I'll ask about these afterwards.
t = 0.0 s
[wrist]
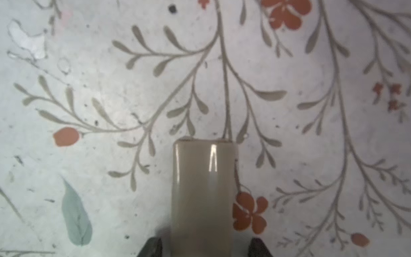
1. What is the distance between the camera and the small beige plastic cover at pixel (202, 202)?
0.085 meters
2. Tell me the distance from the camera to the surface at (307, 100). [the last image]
0.081 meters
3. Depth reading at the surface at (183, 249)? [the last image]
0.089 meters
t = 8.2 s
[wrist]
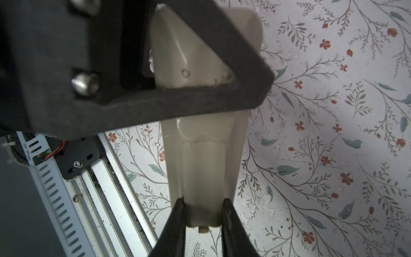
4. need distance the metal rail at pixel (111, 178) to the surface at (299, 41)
0.373 meters
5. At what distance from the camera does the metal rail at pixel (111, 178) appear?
0.230 meters
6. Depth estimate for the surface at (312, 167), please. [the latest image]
0.212 meters
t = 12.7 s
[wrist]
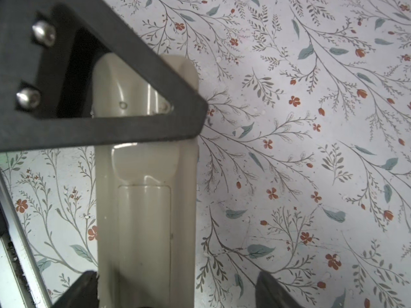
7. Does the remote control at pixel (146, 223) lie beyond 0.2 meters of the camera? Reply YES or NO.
NO
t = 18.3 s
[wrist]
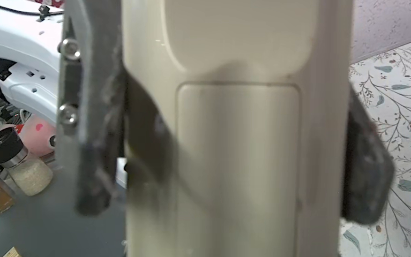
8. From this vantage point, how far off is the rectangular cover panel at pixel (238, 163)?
0.067 meters
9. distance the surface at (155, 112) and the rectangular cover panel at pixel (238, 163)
0.020 meters
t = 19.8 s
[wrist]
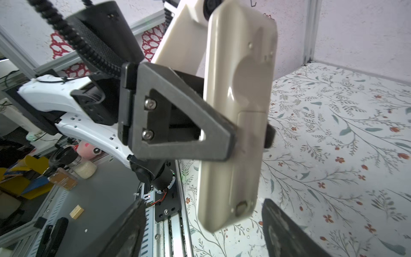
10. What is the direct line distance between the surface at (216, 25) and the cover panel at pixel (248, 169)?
0.080 meters
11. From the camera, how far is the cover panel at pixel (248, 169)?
0.091 meters
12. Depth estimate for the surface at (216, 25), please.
0.076 meters
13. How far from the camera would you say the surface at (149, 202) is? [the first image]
0.093 meters
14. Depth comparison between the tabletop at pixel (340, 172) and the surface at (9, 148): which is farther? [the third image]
The tabletop at pixel (340, 172)
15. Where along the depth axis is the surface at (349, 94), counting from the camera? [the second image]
0.223 meters
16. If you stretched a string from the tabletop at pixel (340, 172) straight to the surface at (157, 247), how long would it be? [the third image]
0.288 meters
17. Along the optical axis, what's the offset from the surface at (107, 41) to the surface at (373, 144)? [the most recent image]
0.183 meters
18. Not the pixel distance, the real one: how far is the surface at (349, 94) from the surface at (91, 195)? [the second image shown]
0.433 meters
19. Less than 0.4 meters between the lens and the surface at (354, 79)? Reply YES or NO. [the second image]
YES
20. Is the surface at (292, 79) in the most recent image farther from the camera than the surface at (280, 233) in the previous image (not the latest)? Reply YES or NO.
YES
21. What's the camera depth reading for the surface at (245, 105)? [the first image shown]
0.082 meters
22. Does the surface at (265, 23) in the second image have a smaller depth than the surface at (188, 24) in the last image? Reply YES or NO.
NO
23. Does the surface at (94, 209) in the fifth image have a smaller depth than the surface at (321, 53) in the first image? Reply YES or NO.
NO
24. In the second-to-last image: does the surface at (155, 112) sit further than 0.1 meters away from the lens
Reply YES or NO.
NO
